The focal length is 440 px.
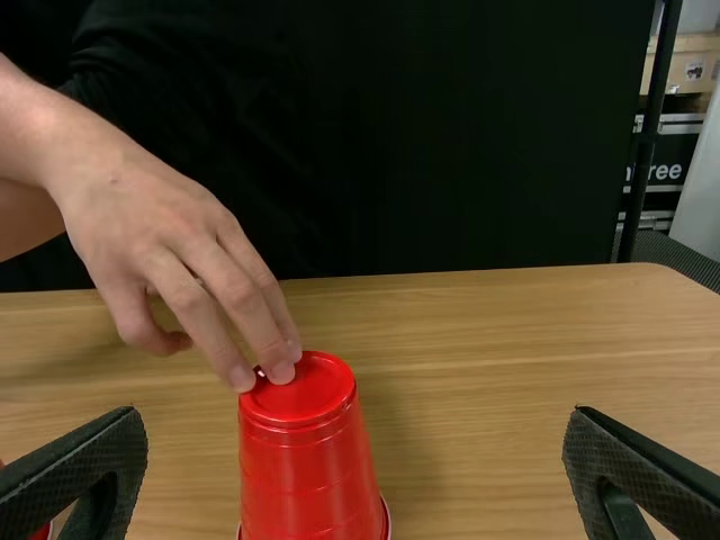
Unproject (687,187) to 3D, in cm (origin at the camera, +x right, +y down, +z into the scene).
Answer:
(156.3, -39.6, 201.3)

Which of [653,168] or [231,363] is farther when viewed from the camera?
[653,168]

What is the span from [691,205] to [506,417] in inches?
87.17

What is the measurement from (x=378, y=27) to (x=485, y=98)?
186 millimetres

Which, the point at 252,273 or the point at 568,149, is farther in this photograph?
the point at 568,149

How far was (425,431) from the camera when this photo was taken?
0.356 m

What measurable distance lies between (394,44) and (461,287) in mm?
347

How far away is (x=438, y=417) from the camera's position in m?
0.369

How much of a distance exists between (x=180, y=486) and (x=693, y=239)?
239.5 cm

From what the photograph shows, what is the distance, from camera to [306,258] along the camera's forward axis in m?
0.687

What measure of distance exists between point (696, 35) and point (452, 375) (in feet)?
8.287

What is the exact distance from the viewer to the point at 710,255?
75.31 inches

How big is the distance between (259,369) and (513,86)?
0.591 metres

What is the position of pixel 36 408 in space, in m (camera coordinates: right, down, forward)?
(-0.293, 0.127, 0.400)

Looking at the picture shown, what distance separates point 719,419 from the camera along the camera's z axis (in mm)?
353

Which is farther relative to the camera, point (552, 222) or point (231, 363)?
point (552, 222)

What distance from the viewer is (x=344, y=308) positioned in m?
0.560

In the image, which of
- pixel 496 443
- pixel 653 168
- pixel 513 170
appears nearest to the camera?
pixel 496 443

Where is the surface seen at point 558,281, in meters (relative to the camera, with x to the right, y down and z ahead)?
(0.287, 0.014, 0.606)

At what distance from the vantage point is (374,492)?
10.11 inches

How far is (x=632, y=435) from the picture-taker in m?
0.075

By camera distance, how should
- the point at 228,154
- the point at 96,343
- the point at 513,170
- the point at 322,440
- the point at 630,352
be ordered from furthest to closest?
the point at 513,170, the point at 228,154, the point at 96,343, the point at 630,352, the point at 322,440

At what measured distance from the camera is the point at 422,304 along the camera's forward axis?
56.1cm
